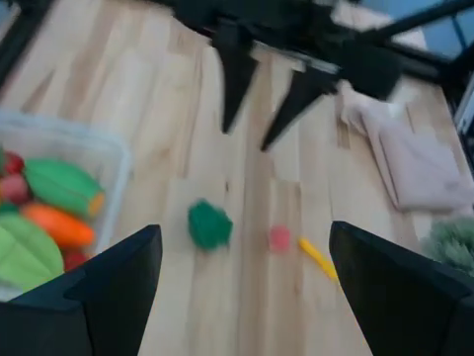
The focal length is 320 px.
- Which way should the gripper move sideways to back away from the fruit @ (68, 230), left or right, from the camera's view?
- right
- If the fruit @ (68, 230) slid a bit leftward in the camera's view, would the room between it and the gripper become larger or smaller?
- larger
